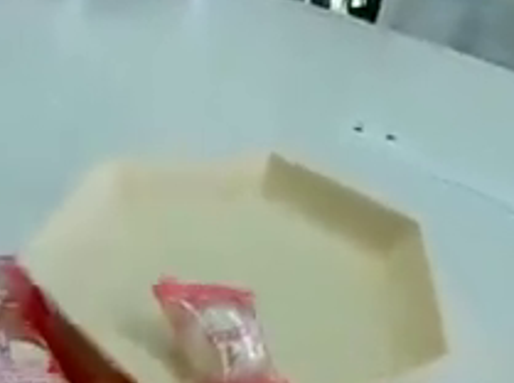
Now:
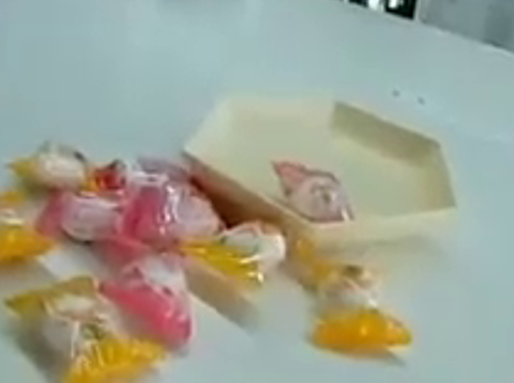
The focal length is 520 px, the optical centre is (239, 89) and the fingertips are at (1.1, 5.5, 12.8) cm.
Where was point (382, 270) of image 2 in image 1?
out of view
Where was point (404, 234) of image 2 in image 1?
out of view
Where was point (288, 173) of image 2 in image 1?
[176, 301]
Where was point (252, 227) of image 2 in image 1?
out of view
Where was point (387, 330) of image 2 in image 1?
out of view
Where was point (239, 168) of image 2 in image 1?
[103, 294]
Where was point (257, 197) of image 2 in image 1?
[109, 361]
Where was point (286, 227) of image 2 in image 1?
out of view
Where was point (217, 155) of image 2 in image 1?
[71, 271]
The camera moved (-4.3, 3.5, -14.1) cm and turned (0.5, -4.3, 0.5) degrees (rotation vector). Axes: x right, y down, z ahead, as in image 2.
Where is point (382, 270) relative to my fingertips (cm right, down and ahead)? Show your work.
In image 1: out of view, so can't triangulate
Depth ≈ 30.2 cm
Right of the camera ≈ 8.9 cm
Down from the camera ≈ 11.4 cm
Offset = (right, down, depth) - fingertips = (8.9, 11.4, 30.2) - (1.1, 5.5, 12.8) = (7.8, 5.9, 17.4) cm
Between the fingers? no
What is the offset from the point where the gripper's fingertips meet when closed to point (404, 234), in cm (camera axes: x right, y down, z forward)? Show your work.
In image 1: out of view, so can't triangulate
Depth ≈ 32.1 cm
Right of the camera ≈ 10.9 cm
Down from the camera ≈ 9.6 cm
Offset = (right, down, depth) - fingertips = (10.9, 9.6, 32.1) - (1.1, 5.5, 12.8) = (9.8, 4.1, 19.3) cm
Between the fingers? no
